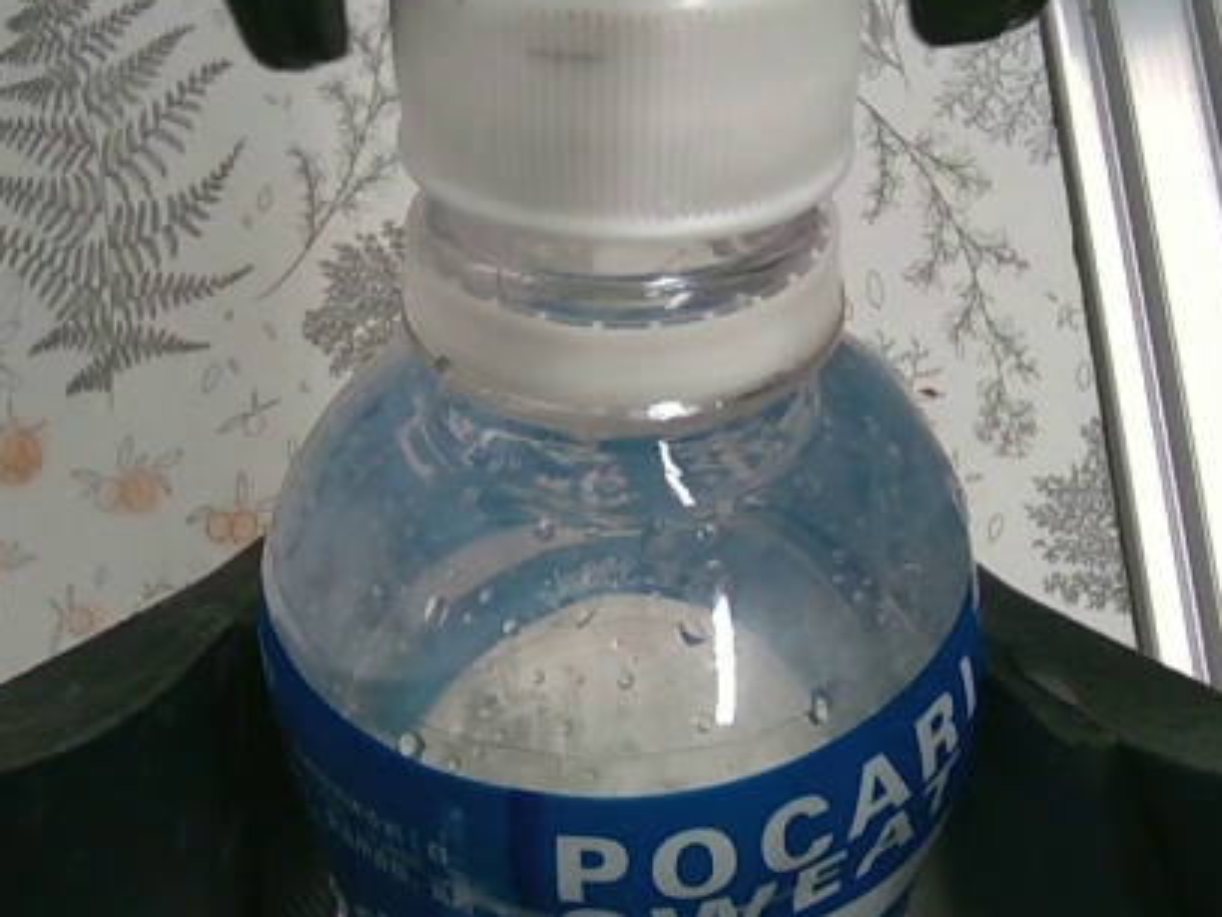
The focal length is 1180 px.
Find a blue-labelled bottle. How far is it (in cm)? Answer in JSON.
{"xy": [624, 804], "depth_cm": 7.6}
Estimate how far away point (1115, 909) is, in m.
0.071
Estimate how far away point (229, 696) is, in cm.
9.1
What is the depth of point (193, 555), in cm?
35.7
